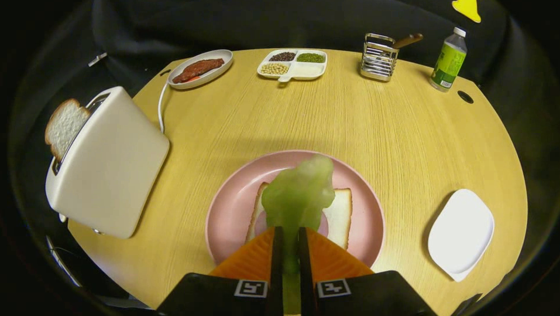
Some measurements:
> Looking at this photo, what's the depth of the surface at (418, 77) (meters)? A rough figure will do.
Approx. 0.39 m.
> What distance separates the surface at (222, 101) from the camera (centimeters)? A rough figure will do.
Approx. 40 cm.
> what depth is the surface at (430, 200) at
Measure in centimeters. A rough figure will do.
Approx. 20 cm.
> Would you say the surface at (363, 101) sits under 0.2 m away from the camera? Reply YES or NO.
NO.
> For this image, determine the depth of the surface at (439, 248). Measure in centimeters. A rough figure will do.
Approx. 15 cm.
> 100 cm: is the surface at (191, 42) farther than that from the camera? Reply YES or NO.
NO.
